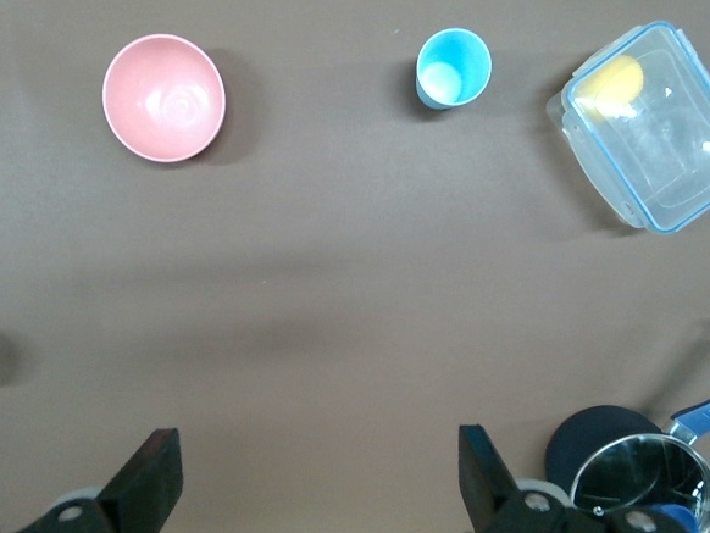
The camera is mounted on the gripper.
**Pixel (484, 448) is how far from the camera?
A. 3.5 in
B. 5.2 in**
B. 5.2 in

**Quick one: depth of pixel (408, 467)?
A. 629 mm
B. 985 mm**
A. 629 mm

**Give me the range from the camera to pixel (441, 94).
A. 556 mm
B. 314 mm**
A. 556 mm

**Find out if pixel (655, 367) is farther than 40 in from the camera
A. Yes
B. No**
B. No

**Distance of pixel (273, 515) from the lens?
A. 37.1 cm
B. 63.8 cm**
B. 63.8 cm

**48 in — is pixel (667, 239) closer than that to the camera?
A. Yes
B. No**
A. Yes

